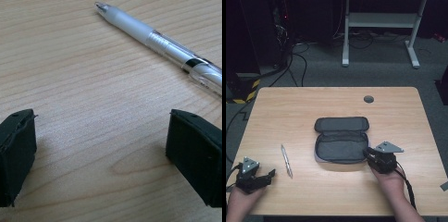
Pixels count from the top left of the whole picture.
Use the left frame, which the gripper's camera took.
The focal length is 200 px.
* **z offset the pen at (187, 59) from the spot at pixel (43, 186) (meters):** 0.04
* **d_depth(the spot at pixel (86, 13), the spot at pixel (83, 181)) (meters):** 0.06
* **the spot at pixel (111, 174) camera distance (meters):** 0.10
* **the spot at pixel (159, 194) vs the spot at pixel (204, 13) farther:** spot at pixel (204, 13)
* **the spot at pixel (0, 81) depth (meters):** 0.12
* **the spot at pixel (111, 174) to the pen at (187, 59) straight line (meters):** 0.09
